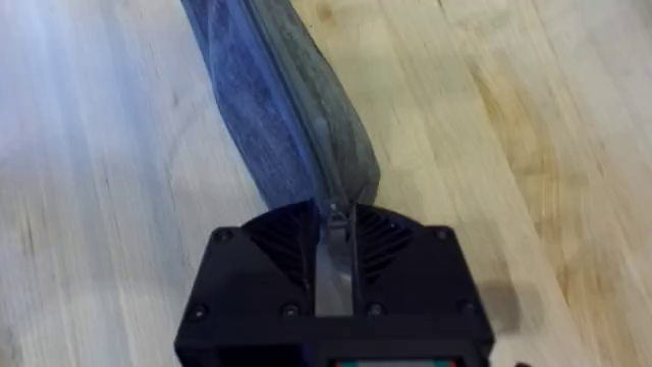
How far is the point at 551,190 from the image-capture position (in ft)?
0.834

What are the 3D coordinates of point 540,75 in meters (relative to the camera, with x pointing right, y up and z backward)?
(0.151, 0.074, -0.268)

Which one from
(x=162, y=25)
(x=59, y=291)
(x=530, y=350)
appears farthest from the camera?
(x=162, y=25)

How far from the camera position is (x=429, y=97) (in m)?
0.269

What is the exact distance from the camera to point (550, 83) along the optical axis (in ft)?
0.874

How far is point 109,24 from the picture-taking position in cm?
29.0

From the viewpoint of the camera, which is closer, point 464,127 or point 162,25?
point 464,127

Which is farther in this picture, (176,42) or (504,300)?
(176,42)

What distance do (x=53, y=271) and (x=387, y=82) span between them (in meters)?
0.274

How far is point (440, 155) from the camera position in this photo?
0.262m

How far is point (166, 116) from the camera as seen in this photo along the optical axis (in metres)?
0.276

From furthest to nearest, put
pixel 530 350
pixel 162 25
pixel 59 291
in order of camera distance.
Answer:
pixel 162 25, pixel 59 291, pixel 530 350

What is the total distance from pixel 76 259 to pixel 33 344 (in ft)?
0.204

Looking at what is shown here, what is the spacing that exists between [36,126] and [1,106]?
1.33 inches

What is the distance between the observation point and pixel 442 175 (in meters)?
0.259

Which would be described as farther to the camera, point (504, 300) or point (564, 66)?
point (564, 66)

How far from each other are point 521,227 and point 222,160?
0.696 feet

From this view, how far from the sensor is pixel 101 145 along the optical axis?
10.84 inches

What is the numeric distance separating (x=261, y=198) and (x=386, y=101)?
0.372 ft

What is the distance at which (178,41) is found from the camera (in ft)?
0.936

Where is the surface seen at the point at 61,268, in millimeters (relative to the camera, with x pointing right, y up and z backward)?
(-190, -64, -263)

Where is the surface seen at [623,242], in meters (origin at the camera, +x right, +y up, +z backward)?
(0.194, -0.042, -0.246)

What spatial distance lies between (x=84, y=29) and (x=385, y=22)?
0.769 ft
